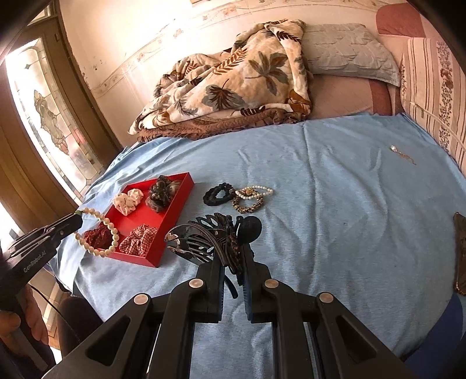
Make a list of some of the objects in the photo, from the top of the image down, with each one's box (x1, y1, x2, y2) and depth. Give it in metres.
floral blanket: [129, 20, 312, 141]; 0.458 m
red tray: [106, 173, 194, 267]; 0.317 m
black hair tie: [203, 183, 236, 206]; 0.363 m

